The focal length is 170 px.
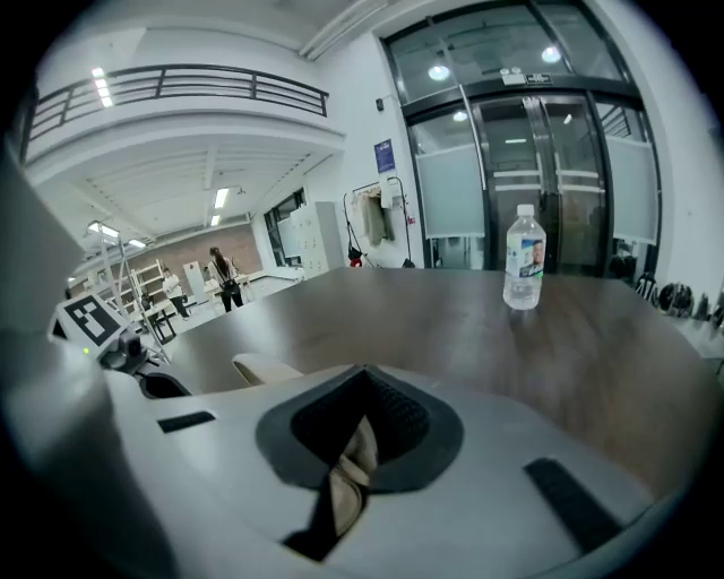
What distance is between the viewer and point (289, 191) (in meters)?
4.167

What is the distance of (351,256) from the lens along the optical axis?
287.3cm

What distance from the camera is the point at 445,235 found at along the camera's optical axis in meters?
2.362

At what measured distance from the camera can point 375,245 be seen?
2322 mm

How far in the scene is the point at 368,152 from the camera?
227.0cm

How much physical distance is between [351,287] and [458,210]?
2.294 metres

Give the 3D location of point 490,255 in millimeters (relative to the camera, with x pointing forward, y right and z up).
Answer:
(1971, 1686, 394)

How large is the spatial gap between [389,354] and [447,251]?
105.82 inches

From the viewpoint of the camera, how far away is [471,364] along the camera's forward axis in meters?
0.194

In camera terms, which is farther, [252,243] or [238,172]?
[252,243]

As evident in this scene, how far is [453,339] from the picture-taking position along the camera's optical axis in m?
0.248

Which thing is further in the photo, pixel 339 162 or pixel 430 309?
pixel 339 162

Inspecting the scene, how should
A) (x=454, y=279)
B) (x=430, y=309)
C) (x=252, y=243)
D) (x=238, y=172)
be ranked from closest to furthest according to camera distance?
(x=430, y=309) → (x=454, y=279) → (x=238, y=172) → (x=252, y=243)

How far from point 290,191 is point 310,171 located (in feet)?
4.248

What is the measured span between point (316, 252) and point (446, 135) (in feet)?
9.715

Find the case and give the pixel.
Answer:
(266, 366)

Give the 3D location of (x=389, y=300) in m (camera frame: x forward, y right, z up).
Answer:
(0.428, 0.064, -0.040)

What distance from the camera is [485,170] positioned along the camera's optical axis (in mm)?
1638
